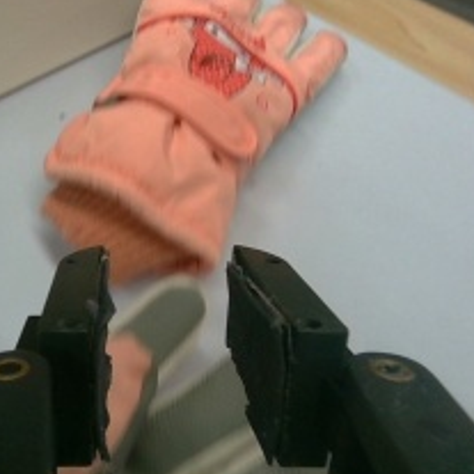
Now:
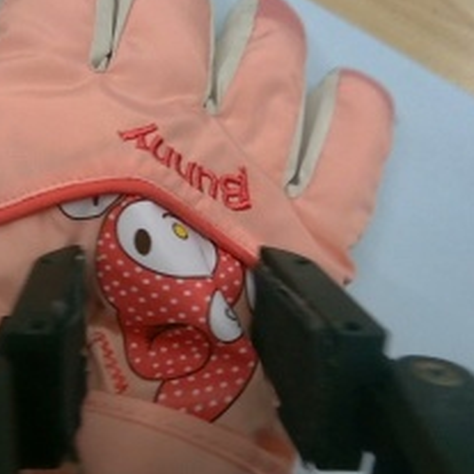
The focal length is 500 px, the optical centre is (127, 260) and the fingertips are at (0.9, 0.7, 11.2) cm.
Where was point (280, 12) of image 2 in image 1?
[296, 6]
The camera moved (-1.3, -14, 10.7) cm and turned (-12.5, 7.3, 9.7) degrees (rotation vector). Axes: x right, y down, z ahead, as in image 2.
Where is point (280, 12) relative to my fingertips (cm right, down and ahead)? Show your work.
In image 1: (296, 6)
Lens distortion: small
Without the rotation = (296, 6) rotated by (12.5, -7.3, -9.7) degrees = (188, -164)
Shift in y = -164 - 12 = -176 px
Pixels from centre = -164 - 260 = -424 px
Depth = (focal length * move down - pixels from centre * move ahead) / shift = (500 * (-14) - (-424) * 10.7) / (-176) = (-7000 - (-4536.8)) / (-176) = -2463.2 / (-176) = 14.0 cm
Right of the camera = (x - centre x) * depth / focal length = (280 - 127) * 14.0 / 500 = 4.3 cm
Down from the camera = (y - centre y) * depth / focal length = (12 - 260) * 14.0 / 500 = -6.9 cm
Offset = (right, down, depth) - fingertips = (4.3, -6.9, 14.0) - (0.9, 0.7, 11.2) = (3.4, -7.6, 2.8) cm
Would the fingertips close on that exact spot? no
